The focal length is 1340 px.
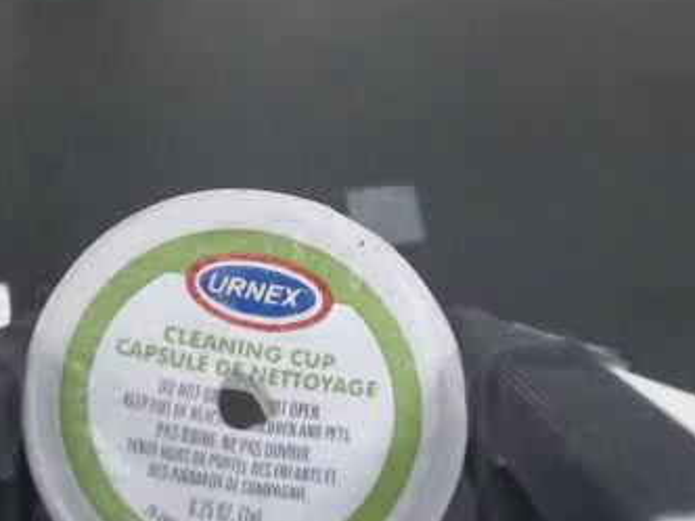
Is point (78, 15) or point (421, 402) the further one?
point (78, 15)

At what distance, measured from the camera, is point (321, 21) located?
0.388 m

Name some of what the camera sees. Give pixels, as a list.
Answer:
- green-rimmed lid [245, 409]

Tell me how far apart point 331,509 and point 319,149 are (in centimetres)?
25.8

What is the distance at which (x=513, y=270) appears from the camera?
0.348 meters

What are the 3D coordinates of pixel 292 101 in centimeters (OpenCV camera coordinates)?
(-1.5, -4.4, 37.2)

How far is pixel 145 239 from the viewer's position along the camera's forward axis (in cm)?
11.6

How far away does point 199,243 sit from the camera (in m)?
0.116

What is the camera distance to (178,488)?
4.35 inches

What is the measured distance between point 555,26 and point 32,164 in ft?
0.512

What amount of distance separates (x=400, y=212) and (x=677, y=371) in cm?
8.1

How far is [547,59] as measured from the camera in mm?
387

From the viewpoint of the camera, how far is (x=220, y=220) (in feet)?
0.384

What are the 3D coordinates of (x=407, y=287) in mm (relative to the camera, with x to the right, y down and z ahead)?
(5, 2, 117)

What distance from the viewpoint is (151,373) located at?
0.113 m

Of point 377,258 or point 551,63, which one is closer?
point 377,258
